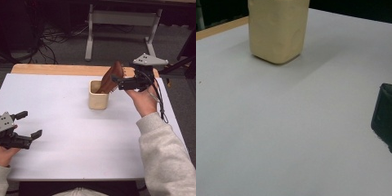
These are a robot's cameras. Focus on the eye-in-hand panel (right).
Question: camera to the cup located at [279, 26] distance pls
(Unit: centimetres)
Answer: 30.5 cm.

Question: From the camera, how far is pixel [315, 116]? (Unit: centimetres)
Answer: It's 25.8 cm away.

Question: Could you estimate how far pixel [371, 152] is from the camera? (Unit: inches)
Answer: 8.8 in from the camera.

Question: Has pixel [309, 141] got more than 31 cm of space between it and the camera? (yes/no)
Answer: No

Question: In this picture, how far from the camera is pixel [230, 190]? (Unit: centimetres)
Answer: That's 16.7 cm.

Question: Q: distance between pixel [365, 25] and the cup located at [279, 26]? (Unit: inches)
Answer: Roughly 13.7 in in a straight line.

